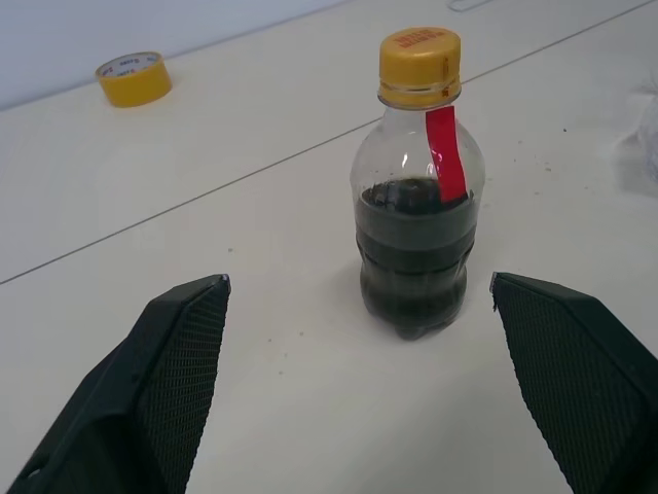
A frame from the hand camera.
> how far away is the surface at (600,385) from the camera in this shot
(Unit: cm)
About 6.5 cm.
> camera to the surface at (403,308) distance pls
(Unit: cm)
Its depth is about 20.1 cm.
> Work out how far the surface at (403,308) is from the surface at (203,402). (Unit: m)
0.135 m
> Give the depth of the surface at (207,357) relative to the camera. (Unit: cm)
Estimated at 8.5 cm.
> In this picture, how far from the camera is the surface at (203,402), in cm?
Close to 8.2 cm.
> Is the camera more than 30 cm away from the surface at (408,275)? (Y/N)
N
